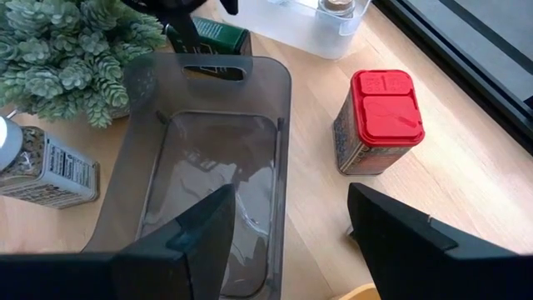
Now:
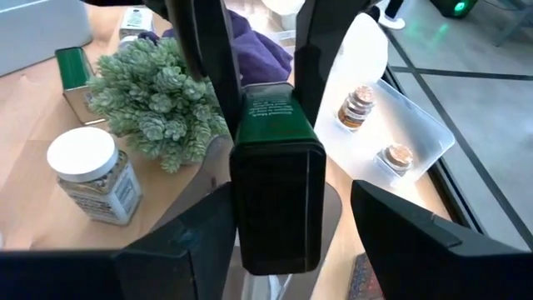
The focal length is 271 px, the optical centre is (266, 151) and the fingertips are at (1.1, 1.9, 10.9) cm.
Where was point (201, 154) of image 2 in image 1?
[120, 95]
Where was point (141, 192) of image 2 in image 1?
[93, 161]
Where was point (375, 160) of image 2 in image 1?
[317, 15]
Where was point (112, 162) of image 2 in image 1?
[16, 141]
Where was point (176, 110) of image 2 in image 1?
[68, 54]
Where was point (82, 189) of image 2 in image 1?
[9, 182]
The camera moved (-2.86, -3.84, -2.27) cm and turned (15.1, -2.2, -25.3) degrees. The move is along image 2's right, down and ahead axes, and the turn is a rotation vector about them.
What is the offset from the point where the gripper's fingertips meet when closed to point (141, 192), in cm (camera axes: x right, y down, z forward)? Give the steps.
Same point in image 1: (93, 161)
Lens distortion: small
Corrected for the turn = (93, 161) rotated by (-15.1, 2.2, 25.3) degrees = (103, 158)
Parallax in x = 103 - 141 = -38 px
Pixels from centre = 103 - 266 = -163 px
Depth = (focal length * move right - pixels from centre * move ahead) / parallax = (271 * (-2.86) - (-163) * (-2.27)) / (-38) = (-775.06 - 370.01) / (-38) = -1145.07 / (-38) = 30.1 cm
Right of the camera ≈ -14.0 cm
Down from the camera ≈ 4.7 cm
From the fingertips = (right, down, depth) - fingertips = (-14.0, 4.7, 30.1) - (1.1, 1.9, 10.9) = (-15.1, 2.8, 19.2) cm
Between the fingers? no
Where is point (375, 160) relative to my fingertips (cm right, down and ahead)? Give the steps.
Same point in image 1: (317, 15)
Lens distortion: small
Corrected for the turn = (317, 15) rotated by (-15.1, 2.2, 25.3) degrees = (358, 126)
Parallax in y = 126 - 160 = -34 px
Pixels from centre = 126 - 151 = -25 px
Depth = (focal length * move down - pixels from centre * move ahead) / parallax = (271 * (-3.84) - (-25) * (-2.27)) / (-34) = (-1040.64 - 56.75) / (-34) = -1097.39 / (-34) = 32.3 cm
Right of the camera = (x - centre x) * depth / focal length = (375 - 266) * 32.3 / 271 = 13.0 cm
Down from the camera = (y - centre y) * depth / focal length = (160 - 151) * 32.3 / 271 = 1.1 cm
From the fingertips = (right, down, depth) - fingertips = (13.0, 1.1, 32.3) - (1.1, 1.9, 10.9) = (11.9, -0.8, 21.4) cm
Between the fingers? no
